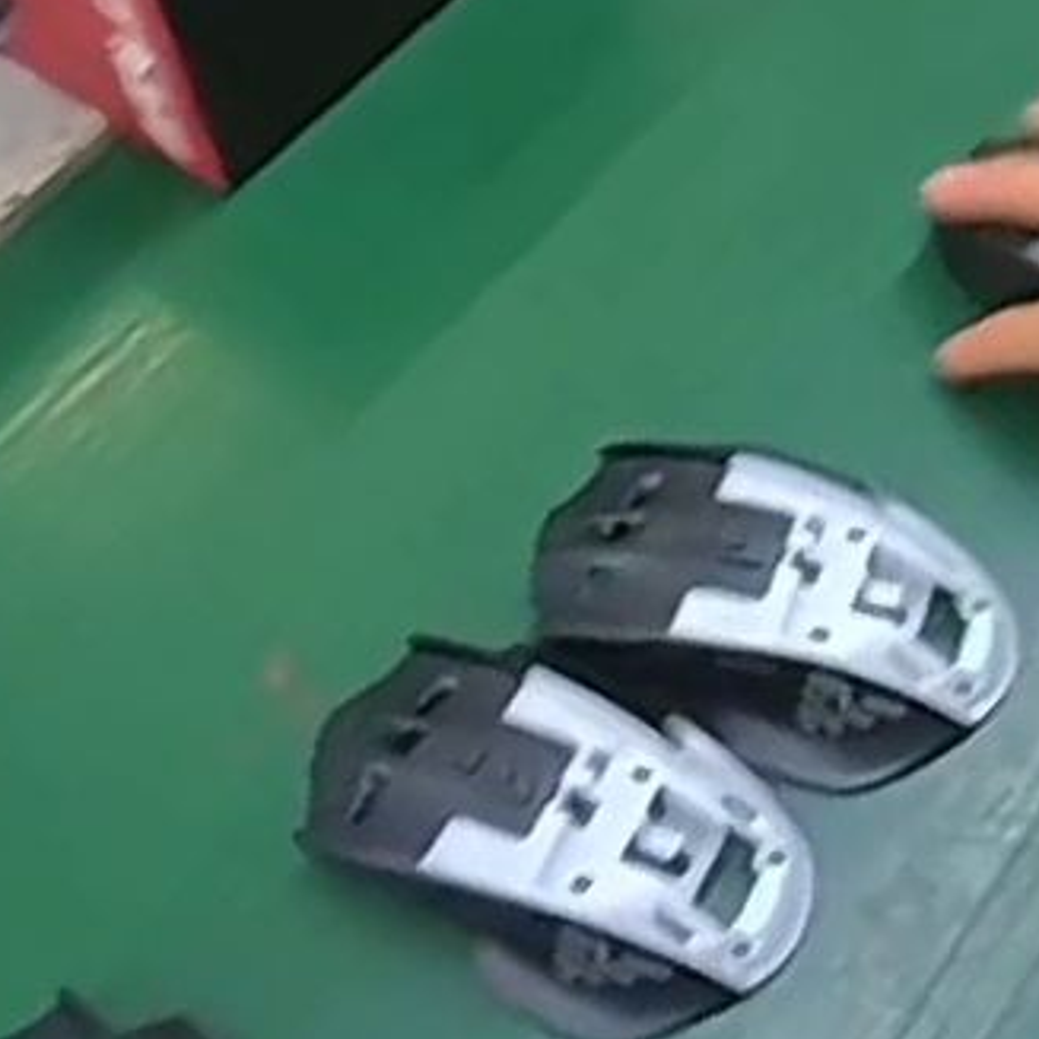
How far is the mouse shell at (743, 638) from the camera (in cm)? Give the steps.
Edges: (577, 487), (982, 726)
Real size ≈ 11.3 cm
Apparent size = √((982 - 577)² + (726 - 487)²) = 470 px
Focal length ≈ 1920 px
Distance from the camera = focal length · real size / apparent size = 1920 · 11.3 / 470 = 46.2 cm
